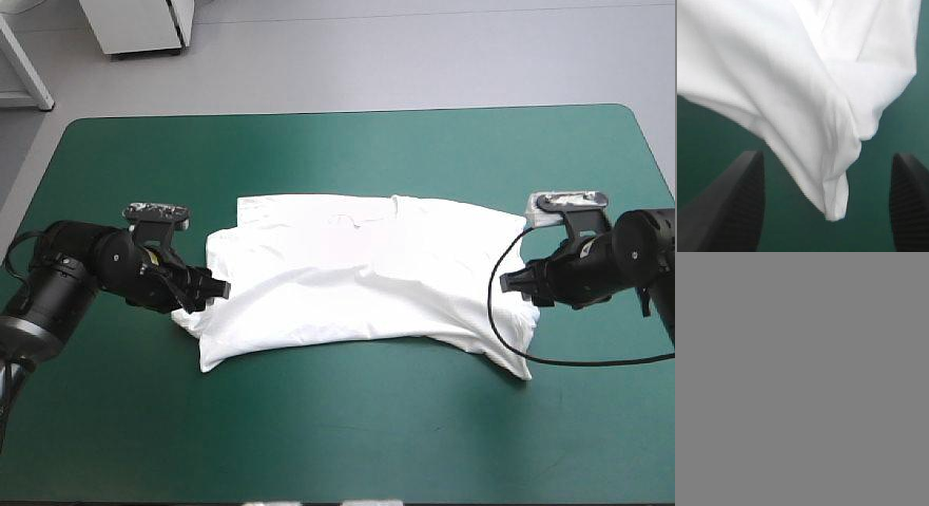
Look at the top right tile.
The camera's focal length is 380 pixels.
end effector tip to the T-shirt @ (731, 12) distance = 0.158 m
